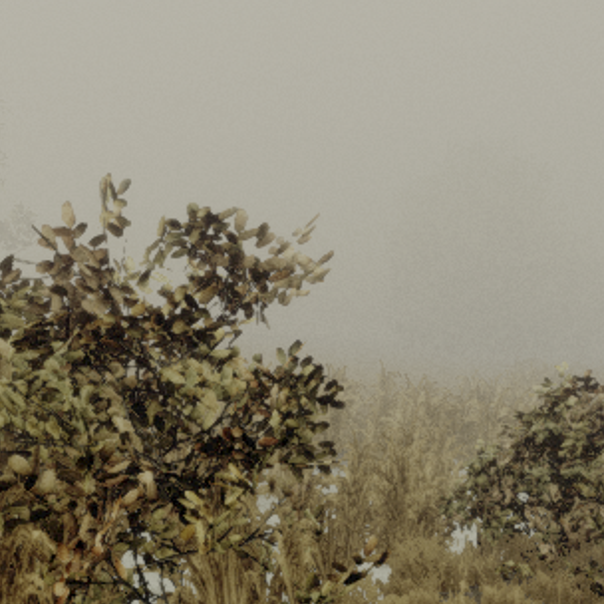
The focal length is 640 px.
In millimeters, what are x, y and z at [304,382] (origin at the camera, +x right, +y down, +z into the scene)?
(19, 678, 5106)

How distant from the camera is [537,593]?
6.51 metres

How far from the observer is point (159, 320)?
3.97 meters

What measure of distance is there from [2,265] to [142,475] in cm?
233

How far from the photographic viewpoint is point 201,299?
4.03m

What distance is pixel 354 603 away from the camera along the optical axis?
5.74 m

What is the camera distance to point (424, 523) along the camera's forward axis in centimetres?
756

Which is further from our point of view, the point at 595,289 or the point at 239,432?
the point at 595,289

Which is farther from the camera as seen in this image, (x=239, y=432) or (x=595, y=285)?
(x=595, y=285)

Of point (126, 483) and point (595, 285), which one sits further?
point (595, 285)

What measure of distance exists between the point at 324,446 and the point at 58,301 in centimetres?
247

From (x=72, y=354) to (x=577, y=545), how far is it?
5.55m

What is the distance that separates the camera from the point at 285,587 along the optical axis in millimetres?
4998

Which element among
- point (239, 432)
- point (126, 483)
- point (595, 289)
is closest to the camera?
point (239, 432)

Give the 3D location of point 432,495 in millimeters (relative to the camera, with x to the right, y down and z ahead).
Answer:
(1651, 2487, 7804)

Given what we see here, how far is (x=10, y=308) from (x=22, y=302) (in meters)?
0.10

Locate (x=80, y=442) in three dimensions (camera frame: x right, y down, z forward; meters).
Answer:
(-1.20, 0.77, 3.33)

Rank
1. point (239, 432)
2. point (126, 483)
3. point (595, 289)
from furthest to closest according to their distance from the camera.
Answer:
point (595, 289), point (126, 483), point (239, 432)

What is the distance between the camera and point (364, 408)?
18.2 meters
